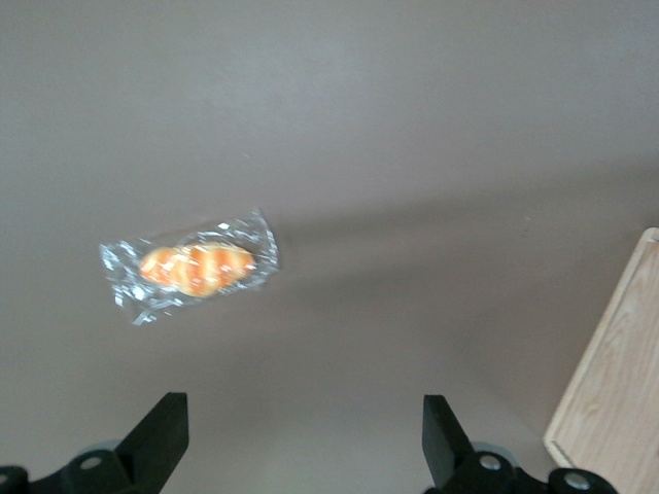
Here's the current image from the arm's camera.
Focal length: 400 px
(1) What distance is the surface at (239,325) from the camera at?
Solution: ~514 mm
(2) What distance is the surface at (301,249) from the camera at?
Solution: ~490 mm
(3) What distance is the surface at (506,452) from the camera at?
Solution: ~585 mm
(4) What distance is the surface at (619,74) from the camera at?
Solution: ~449 mm
